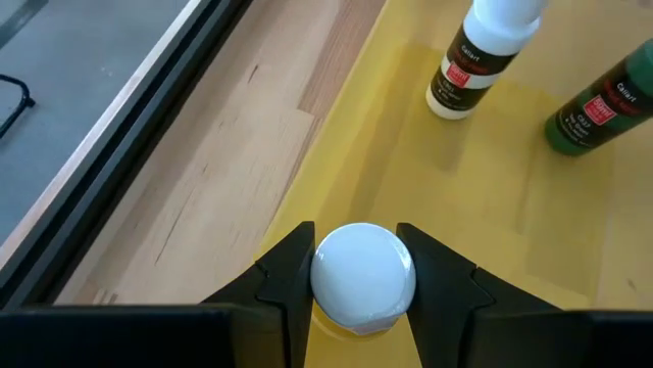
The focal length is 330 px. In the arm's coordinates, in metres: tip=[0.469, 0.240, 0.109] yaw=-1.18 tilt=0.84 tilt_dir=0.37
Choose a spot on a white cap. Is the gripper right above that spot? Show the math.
White cap: at (361, 267)
Where the gripper would land: (359, 244)
Offset right in the image ≈ -0.002 m
Offset up in the image ≈ -0.013 m
Image right, in the arm's axes = (cos(yaw), sin(yaw)) = (cos(-1.18), sin(-1.18)) = (0.381, -0.925)
Image up, in the arm's axes = (-sin(yaw), cos(yaw)) = (0.925, 0.381)
Move = offset right × image right + offset up × image up = -0.002 × (0.381, -0.925) + (-0.013) × (0.925, 0.381) = (-0.013, -0.003) m
Target = tip + move = (0.469, 0.240) + (-0.013, -0.003) = (0.456, 0.237) m
Length of the move = √((-0.013)² + (-0.003)²) = 0.013 m
Lined up (within 0.02 m)? 0.013 < 0.02, so yes
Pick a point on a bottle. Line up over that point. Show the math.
Bottle: at (500, 26)
Where the gripper would land: (359, 244)
Offset right in the image ≈ 0.071 m
Offset up in the image ≈ 0.103 m
Image right, in the arm's axes = (cos(yaw), sin(yaw)) = (cos(-1.18), sin(-1.18)) = (0.381, -0.925)
Image up, in the arm's axes = (-sin(yaw), cos(yaw)) = (0.925, 0.381)
Move = offset right × image right + offset up × image up = 0.071 × (0.381, -0.925) + 0.103 × (0.925, 0.381) = (0.122, -0.026) m
Target = tip + move = (0.469, 0.240) + (0.122, -0.026) = (0.591, 0.214) m
Length of the move = √(0.122² + (-0.026)²) = 0.125 m
Lined up already (within 0.02 m)? 0.125 ≥ 0.02, so no
